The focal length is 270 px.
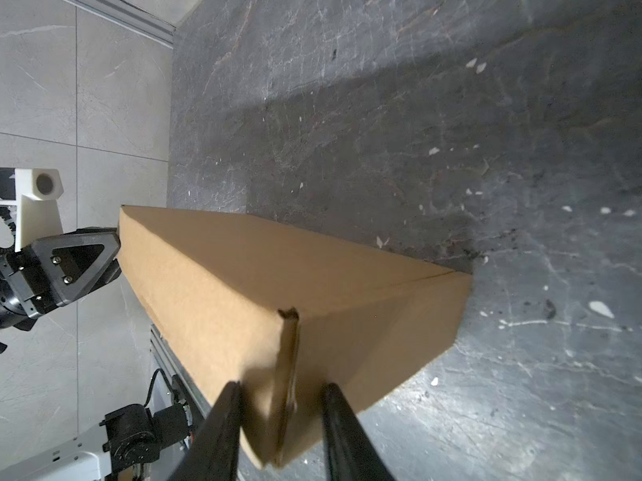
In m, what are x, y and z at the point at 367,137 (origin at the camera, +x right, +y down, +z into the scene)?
(0.039, -0.085, 0.248)

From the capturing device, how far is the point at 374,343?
0.366ft

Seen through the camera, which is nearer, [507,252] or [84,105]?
[507,252]

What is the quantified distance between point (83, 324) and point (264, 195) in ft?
2.033

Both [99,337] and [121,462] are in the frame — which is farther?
[99,337]

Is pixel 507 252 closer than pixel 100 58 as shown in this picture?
Yes

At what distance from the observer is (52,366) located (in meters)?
0.560

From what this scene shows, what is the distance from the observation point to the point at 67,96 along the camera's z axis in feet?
1.636

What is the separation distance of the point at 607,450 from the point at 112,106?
2.729 ft

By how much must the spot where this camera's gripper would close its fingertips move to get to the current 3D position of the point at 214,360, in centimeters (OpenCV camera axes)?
(-3.0, -0.7, 0.8)

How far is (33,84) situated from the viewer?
459 millimetres

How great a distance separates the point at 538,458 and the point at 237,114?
0.442 m

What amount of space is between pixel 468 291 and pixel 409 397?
9.5cm

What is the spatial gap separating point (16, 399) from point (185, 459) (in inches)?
33.65

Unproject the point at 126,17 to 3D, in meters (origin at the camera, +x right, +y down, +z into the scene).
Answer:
(-0.421, -0.452, 0.533)

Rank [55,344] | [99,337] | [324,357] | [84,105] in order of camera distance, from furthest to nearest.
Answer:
[99,337]
[55,344]
[84,105]
[324,357]

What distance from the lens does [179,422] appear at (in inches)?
19.51

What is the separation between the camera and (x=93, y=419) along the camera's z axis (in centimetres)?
64.3

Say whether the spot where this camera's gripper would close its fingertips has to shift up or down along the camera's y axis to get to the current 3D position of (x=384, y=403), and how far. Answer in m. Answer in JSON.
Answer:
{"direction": "down", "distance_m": 0.079}

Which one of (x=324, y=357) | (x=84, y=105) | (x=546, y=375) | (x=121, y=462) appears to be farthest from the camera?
(x=84, y=105)

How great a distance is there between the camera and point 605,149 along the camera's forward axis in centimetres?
15.9

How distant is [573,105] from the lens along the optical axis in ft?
0.545

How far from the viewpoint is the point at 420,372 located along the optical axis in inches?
8.70

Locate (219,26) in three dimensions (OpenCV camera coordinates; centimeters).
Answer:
(-16.6, -32.4, 41.9)

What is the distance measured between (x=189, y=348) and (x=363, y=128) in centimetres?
21.6

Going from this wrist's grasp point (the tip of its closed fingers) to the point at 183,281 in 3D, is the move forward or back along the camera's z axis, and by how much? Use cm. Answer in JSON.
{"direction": "forward", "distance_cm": 3.1}

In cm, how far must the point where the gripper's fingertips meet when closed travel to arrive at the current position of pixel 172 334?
8.1
